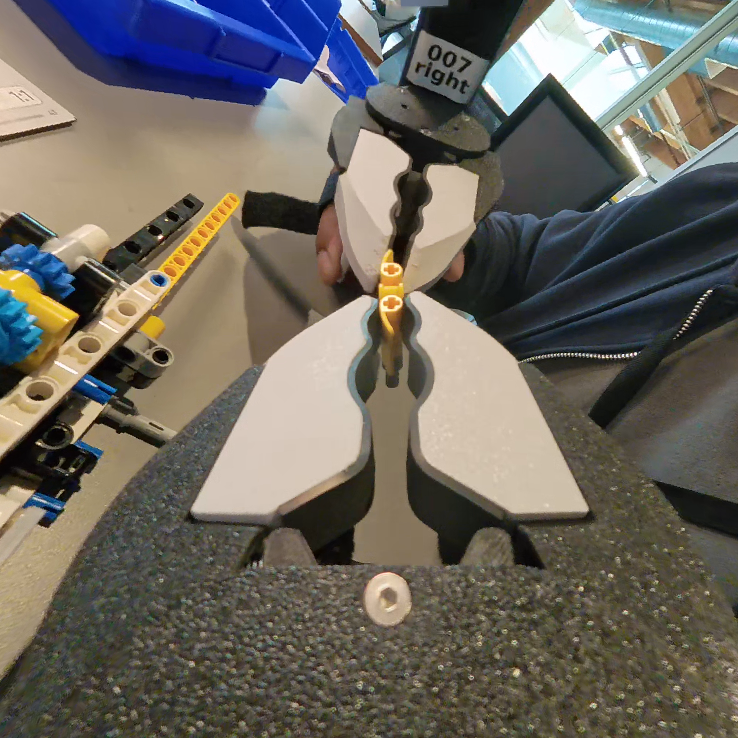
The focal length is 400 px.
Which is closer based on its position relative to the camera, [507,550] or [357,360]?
[507,550]

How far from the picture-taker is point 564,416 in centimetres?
8.0

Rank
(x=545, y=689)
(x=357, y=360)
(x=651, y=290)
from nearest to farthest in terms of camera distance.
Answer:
(x=545, y=689) → (x=357, y=360) → (x=651, y=290)

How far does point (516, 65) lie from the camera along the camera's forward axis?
11.963 feet

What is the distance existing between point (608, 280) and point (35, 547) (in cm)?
35.6

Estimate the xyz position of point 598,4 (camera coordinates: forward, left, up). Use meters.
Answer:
(3.628, -2.409, 3.844)

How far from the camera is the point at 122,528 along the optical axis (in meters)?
0.067

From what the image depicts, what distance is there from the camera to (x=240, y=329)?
0.197 metres

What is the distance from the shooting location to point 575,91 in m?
3.741

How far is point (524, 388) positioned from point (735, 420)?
0.203m

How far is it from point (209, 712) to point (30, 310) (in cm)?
8.2

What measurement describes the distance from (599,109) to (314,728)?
4785 mm

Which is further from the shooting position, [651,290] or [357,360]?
[651,290]

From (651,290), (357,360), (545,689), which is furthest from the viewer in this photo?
(651,290)

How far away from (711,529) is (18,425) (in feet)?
0.885

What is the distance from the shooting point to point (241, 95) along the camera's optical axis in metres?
0.327

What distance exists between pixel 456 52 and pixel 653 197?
22.1cm

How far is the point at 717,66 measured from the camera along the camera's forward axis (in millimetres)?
2958

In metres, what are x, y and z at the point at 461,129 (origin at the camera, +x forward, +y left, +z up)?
(0.201, -0.051, 0.133)

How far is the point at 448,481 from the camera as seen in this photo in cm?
7.0

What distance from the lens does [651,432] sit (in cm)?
23.0

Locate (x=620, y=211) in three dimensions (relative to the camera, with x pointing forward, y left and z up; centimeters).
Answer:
(32.3, -22.2, 14.1)
